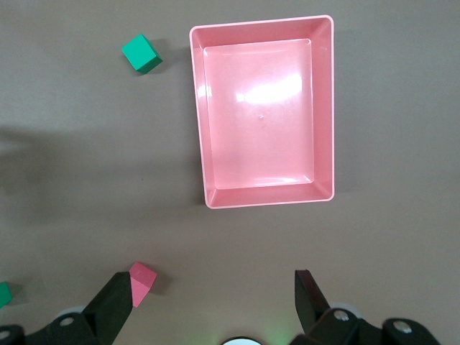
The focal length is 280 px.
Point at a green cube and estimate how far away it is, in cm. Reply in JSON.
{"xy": [139, 52], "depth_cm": 51.5}
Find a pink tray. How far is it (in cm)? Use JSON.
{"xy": [264, 73], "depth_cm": 56.1}
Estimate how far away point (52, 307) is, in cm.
69.2
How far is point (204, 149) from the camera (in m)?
0.526
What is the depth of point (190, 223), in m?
0.635
